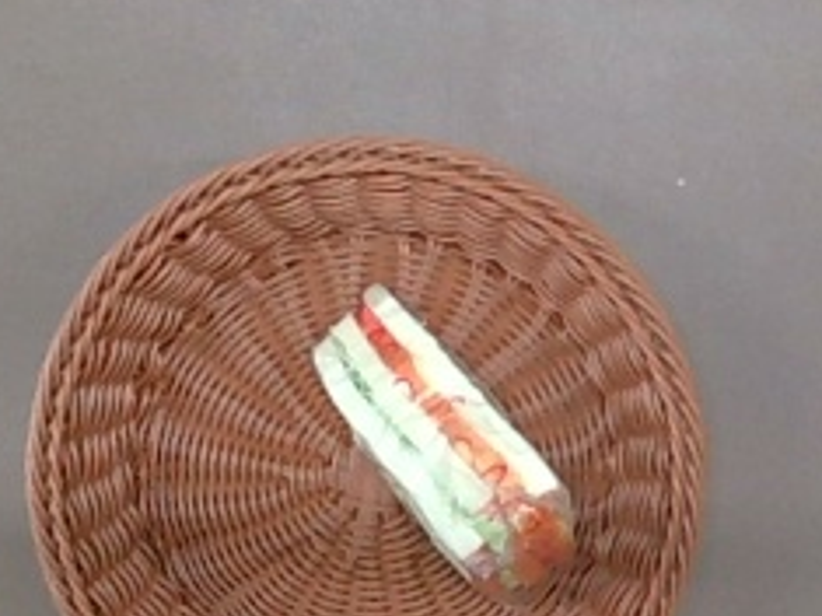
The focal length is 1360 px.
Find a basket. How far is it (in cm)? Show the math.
Location: (141, 600)
Edges: (26, 472), (704, 472)
Size in the image = 704 - 26 = 678 px
Physical size ~ 29.1 cm
Distance from the camera = focal length * physical size / size in the image = 1360 * 29.1 / 678 = 58.4 cm
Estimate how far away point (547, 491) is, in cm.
52.1
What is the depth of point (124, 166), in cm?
61.4
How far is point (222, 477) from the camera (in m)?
0.626
